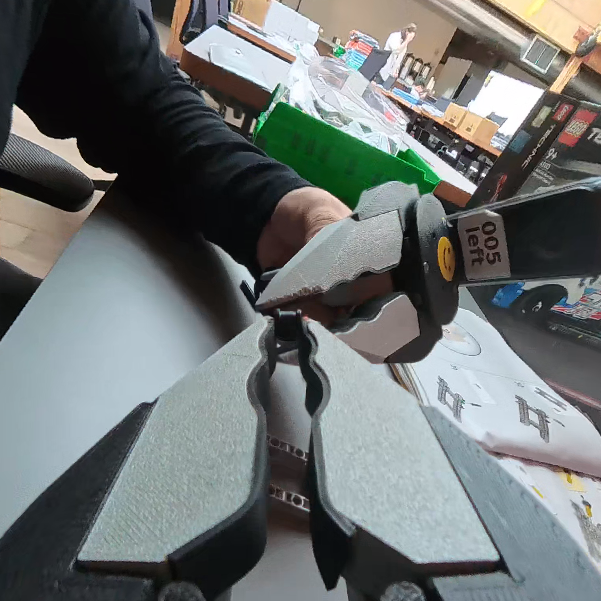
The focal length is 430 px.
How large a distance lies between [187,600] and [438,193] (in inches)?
39.62

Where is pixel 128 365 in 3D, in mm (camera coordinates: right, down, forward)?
(-104, 41, 252)

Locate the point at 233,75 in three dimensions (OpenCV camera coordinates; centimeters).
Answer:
(-11.7, -37.5, 80.0)

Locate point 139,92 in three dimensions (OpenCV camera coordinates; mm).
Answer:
(-137, -170, 389)

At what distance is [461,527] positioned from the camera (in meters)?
0.065

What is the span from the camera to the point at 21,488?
6.60 inches

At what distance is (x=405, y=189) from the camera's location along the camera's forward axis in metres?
0.236

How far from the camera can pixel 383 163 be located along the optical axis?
699mm

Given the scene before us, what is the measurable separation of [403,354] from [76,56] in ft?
1.110

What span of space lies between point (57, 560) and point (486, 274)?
25.1 centimetres

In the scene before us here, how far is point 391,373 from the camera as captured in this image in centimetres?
37.1

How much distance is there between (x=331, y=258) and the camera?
177mm

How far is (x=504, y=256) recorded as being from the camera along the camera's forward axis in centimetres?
24.5

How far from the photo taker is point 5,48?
261mm

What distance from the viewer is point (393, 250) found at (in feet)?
0.713
